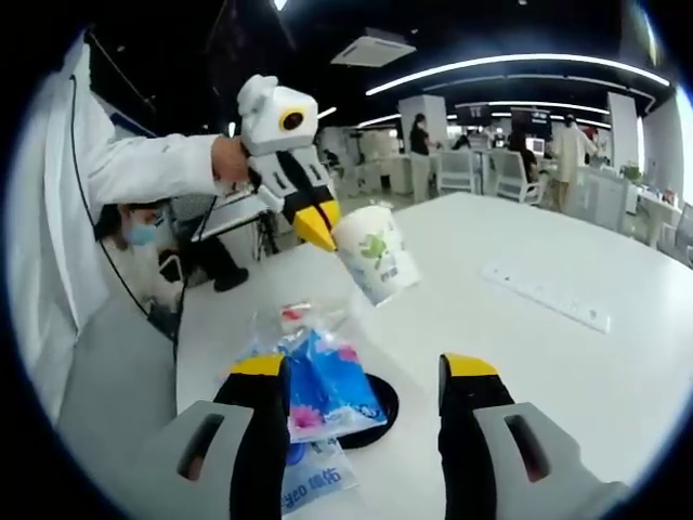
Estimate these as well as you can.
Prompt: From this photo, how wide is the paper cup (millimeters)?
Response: 57 millimeters

